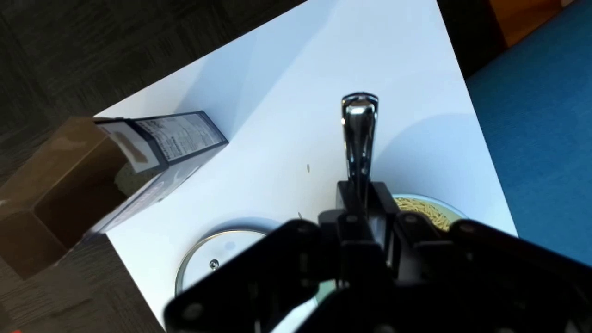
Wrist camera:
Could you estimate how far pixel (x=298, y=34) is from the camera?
32.1 centimetres.

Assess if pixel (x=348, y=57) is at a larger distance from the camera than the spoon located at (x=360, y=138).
Yes.

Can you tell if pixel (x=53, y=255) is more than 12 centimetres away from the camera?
Yes.

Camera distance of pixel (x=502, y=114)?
48.1 centimetres.

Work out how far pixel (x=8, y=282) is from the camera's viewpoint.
121.2 centimetres.

